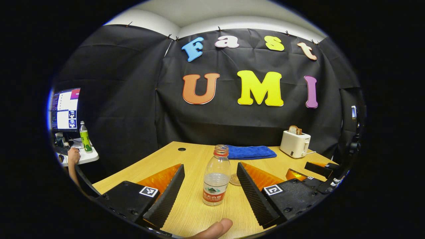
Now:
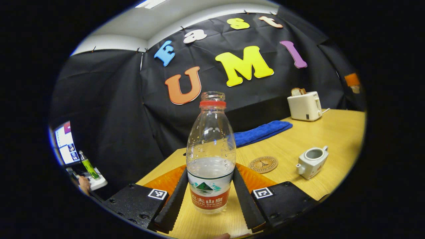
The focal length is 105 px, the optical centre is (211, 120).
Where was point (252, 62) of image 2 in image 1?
[268, 88]
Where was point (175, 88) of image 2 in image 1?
[190, 86]
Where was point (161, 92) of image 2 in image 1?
[176, 85]
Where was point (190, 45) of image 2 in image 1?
[219, 50]
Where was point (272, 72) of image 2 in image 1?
[281, 104]
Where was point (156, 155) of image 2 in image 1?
[152, 140]
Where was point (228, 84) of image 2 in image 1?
[239, 101]
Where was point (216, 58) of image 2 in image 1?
[238, 73]
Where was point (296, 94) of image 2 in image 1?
[292, 131]
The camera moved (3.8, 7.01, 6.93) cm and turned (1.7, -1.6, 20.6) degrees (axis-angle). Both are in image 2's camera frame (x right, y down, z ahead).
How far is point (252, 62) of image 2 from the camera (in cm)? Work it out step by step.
In image 1: (268, 88)
Lens distortion: too large to triangulate
Estimated depth ≈ 55.3 cm
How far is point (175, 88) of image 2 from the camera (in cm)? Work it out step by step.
In image 1: (190, 86)
Lens distortion: too large to triangulate
Estimated depth ≈ 69.5 cm
